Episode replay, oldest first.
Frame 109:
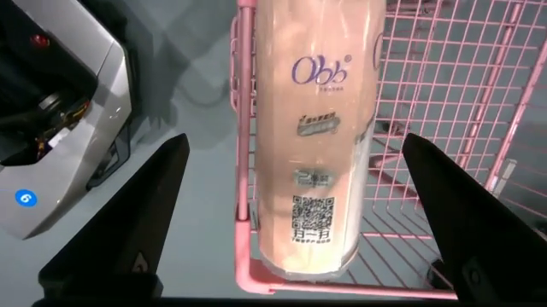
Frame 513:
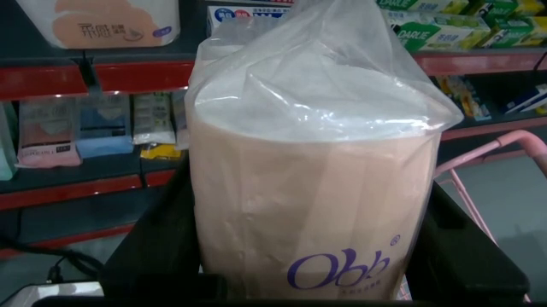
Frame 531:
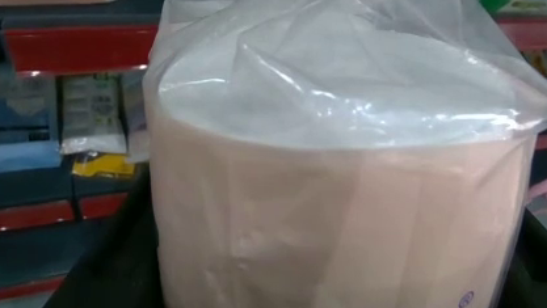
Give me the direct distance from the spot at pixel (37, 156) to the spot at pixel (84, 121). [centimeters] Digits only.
9.2
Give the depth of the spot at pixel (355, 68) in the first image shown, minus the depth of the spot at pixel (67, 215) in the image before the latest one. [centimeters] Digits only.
-83.8
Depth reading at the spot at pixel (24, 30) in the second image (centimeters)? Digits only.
33.4
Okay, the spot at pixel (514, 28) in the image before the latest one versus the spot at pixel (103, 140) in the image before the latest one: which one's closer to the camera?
spot at pixel (514, 28) in the image before the latest one
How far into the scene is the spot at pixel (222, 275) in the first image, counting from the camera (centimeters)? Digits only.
115.0
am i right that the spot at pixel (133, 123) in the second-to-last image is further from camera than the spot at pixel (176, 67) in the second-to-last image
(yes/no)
yes
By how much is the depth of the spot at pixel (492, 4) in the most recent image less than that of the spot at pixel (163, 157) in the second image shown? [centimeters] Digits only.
25.3
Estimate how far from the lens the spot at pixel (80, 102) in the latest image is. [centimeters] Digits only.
73.8
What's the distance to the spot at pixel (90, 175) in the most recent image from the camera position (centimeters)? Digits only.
72.8
